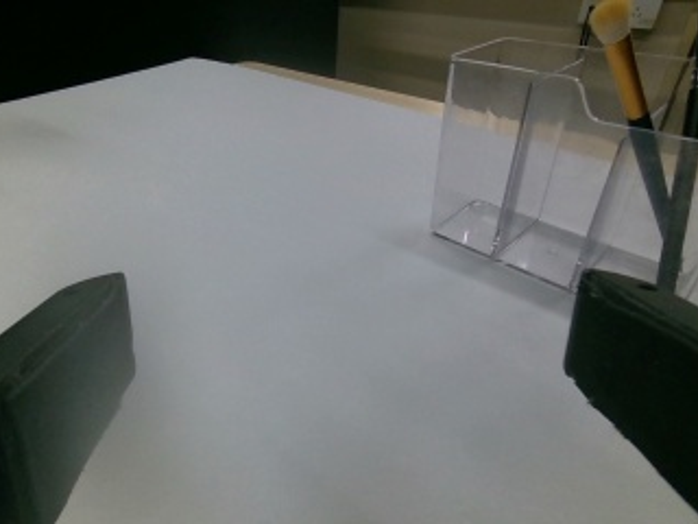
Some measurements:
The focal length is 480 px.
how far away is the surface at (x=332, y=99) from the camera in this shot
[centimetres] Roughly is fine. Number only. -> 51
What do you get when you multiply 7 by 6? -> 42
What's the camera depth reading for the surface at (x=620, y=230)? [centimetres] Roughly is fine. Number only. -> 21
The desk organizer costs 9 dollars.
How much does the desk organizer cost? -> 9 dollars
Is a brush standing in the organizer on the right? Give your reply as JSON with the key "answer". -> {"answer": "yes"}
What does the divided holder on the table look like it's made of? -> It seems to be made of clear plastic.
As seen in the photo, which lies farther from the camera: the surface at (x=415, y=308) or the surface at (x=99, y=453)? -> surface at (x=415, y=308)
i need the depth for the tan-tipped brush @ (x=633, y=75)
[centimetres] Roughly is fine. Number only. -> 18
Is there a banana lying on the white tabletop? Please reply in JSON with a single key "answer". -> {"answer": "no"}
